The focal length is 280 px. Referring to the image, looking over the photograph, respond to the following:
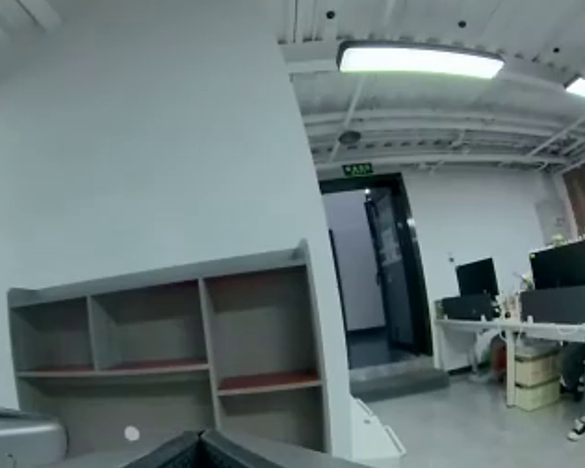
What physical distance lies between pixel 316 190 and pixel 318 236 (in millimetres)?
133

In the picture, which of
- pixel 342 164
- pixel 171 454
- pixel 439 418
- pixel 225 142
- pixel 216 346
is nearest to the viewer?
pixel 171 454

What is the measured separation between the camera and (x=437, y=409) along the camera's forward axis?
232.1 centimetres

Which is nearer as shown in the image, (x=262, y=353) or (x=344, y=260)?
(x=262, y=353)

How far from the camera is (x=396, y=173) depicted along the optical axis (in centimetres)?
376.1

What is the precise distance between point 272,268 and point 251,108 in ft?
1.730

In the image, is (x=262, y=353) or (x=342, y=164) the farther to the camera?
(x=342, y=164)

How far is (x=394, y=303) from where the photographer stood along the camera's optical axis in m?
3.762

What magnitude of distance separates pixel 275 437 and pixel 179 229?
0.631m

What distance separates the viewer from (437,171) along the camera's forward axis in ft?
12.412

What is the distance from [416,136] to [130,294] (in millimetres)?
3599

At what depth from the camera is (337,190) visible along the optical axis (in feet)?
11.998

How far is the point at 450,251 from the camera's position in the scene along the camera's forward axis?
3.514 meters

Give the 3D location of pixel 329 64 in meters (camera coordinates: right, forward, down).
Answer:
(0.284, 1.838, -1.117)

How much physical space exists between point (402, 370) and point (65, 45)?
3.948 metres

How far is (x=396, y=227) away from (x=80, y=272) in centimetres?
359.6

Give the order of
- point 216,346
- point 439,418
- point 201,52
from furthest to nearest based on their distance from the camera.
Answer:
point 439,418, point 201,52, point 216,346

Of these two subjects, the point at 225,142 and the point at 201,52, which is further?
the point at 201,52

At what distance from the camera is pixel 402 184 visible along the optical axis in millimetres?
3700

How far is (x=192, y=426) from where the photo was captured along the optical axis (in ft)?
1.972

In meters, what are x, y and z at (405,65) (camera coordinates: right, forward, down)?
(0.697, 1.630, -0.989)

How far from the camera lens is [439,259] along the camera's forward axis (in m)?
3.481

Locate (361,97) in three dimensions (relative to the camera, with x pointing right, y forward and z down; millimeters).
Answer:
(631, 2508, -1193)
